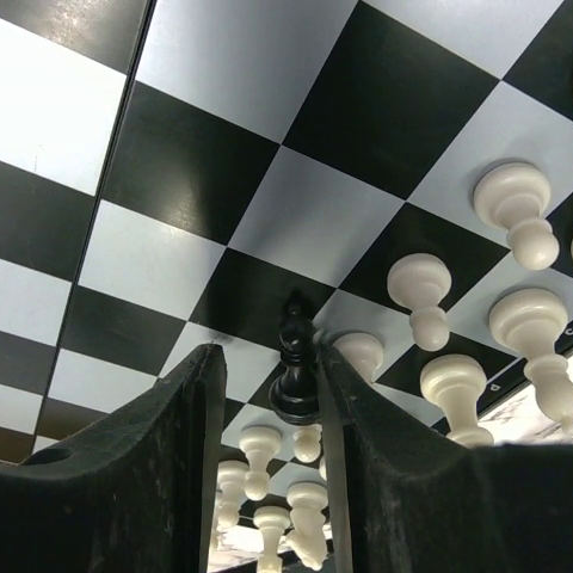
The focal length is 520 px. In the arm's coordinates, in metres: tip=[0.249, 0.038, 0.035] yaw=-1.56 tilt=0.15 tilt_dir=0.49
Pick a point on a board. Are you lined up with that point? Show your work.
Board: pixel (18, 108)
Spot straight below the gripper: (272, 337)
Error right in the image: about -0.049 m
Error up in the image: about 0.071 m
Image right, in the arm's axes = (cos(yaw), sin(yaw)) = (cos(-1.56), sin(-1.56)) = (0.011, -1.000)
Image up, in the arm's axes = (-sin(yaw), cos(yaw)) = (1.000, 0.011)
Move = error right * image right + error up * image up = -0.049 * (0.011, -1.000) + 0.071 * (1.000, 0.011) = (0.070, 0.050) m
New position = tip + move = (0.249, 0.038) + (0.070, 0.050) = (0.319, 0.088) m
Distance to move = sqrt(0.070^2 + 0.050^2) = 0.086 m
Lined up (within 0.02 m)? 0.086 >= 0.02, so no
